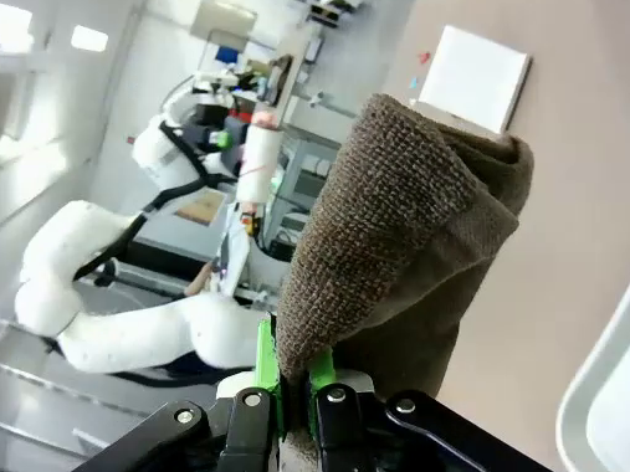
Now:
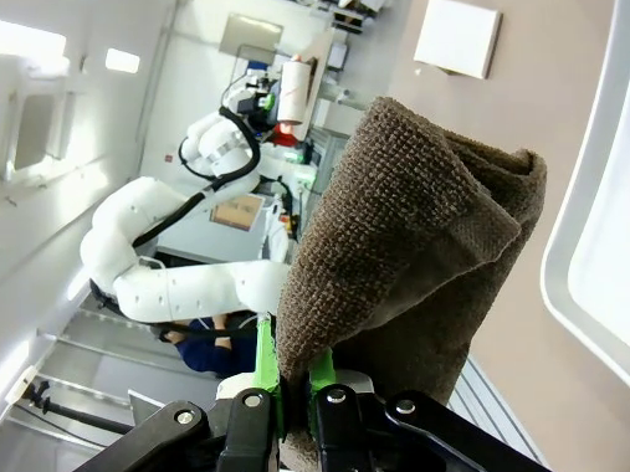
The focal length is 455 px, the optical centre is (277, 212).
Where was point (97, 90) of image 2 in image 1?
[61, 68]
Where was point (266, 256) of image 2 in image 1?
[224, 257]
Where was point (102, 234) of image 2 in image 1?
[46, 260]
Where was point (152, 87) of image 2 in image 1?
[118, 67]
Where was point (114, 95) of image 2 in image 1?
[79, 74]
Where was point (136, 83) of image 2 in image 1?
[102, 63]
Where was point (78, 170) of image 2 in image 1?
[37, 151]
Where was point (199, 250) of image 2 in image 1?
[159, 240]
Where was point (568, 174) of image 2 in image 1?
[602, 289]
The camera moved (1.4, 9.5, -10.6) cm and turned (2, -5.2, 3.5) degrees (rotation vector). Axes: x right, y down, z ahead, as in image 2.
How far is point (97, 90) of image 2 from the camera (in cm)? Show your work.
In image 1: (61, 68)
Lens distortion: too large to triangulate
Estimated depth ≈ 377.2 cm
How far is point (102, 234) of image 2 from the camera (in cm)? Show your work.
In image 1: (46, 260)
Lens distortion: too large to triangulate
Estimated depth ≈ 90.8 cm
